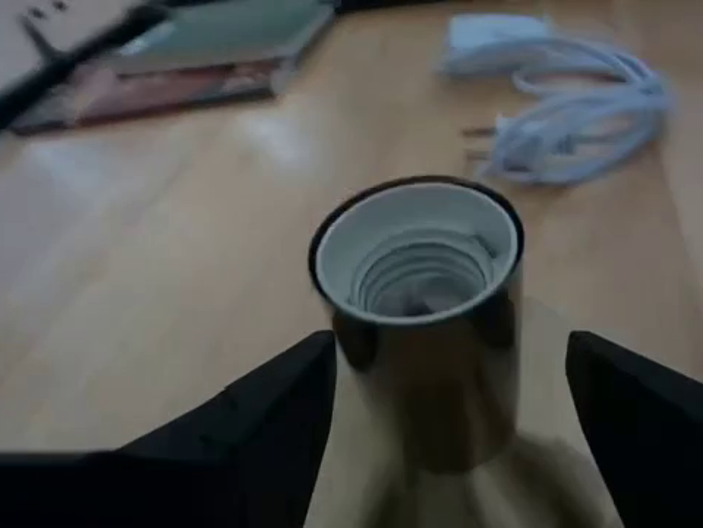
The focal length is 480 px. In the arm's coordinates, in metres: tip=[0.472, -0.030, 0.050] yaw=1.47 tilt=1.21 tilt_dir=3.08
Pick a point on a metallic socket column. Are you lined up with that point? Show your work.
Metallic socket column: at (418, 247)
Where the gripper would land if lowered straight down: (461, 456)
Offset right in the image ≈ -0.005 m
Offset up in the image ≈ 0.022 m
Image right, in the arm's axes = (cos(yaw), sin(yaw)) = (cos(1.47), sin(1.47)) = (0.101, 0.995)
Image up, in the arm's axes = (-sin(yaw), cos(yaw)) = (-0.995, 0.101)
Move = offset right * image right + offset up * image up = -0.005 * (0.101, 0.995) + 0.022 * (-0.995, 0.101) = (-0.022, -0.003) m
New position = tip + move = (0.472, -0.030) + (-0.022, -0.003) = (0.450, -0.033) m
Distance to move = sqrt((-0.022)^2 + (-0.003)^2) = 0.022 m
Lined up (within 0.02 m)? 0.022 >= 0.02, so no
